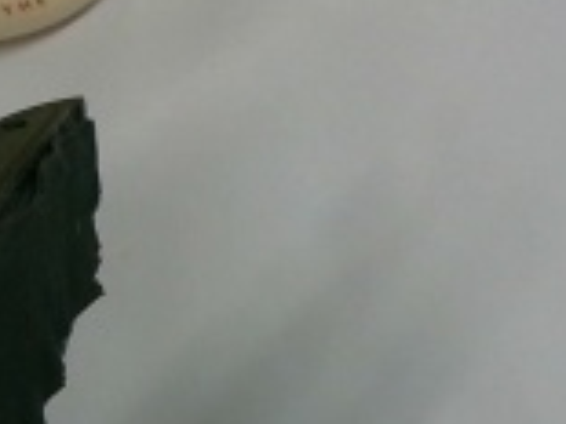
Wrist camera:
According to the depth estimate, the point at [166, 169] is 22 centimeters from the camera.
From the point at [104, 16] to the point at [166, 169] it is 6 centimeters.
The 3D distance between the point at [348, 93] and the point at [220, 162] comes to 5 centimeters.
